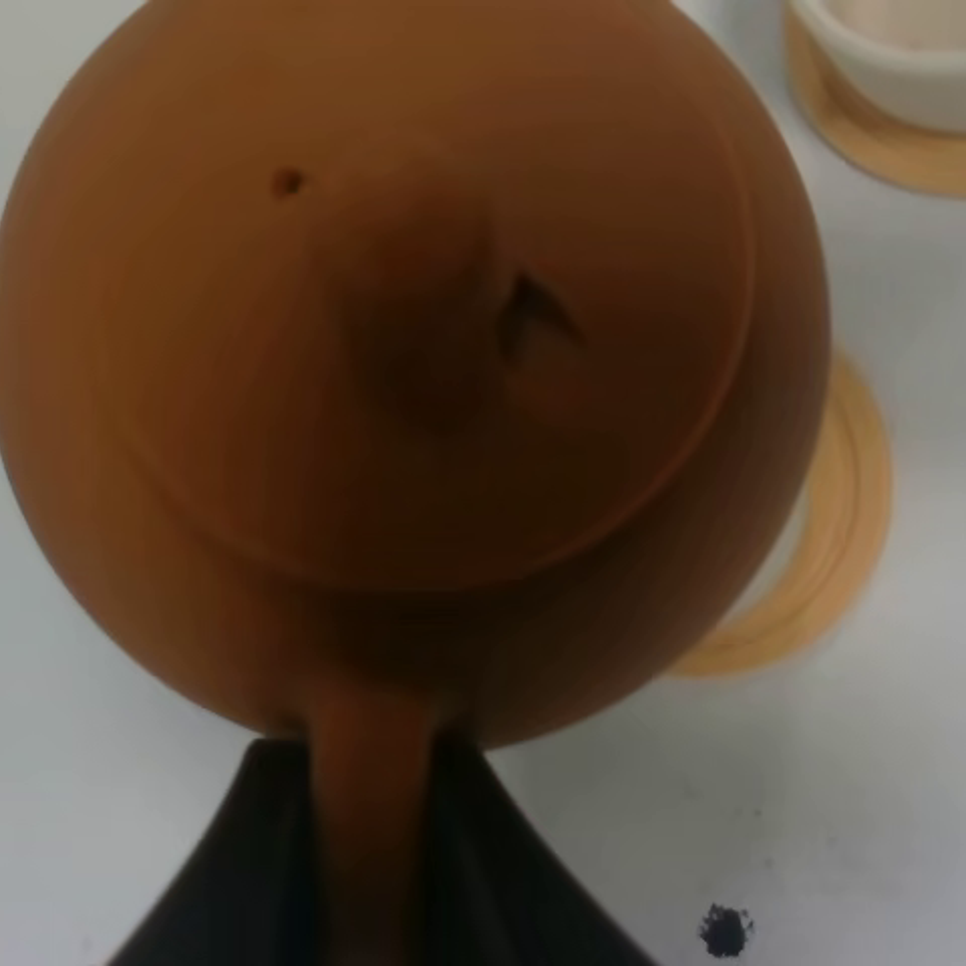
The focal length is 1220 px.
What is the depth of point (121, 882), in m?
0.383
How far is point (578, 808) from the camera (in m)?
0.277
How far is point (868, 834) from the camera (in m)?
0.235
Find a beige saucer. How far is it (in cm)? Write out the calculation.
Pixel: (850, 473)
Edge pixels: (746, 671), (879, 416)
Size in the image = sqrt((879 - 746)^2 + (671 - 416)^2) = 288 px
Physical size: about 5.7 cm
Depth = focal length * physical size / size in the image = 1220 * 5.7 / 288 = 24.1 cm
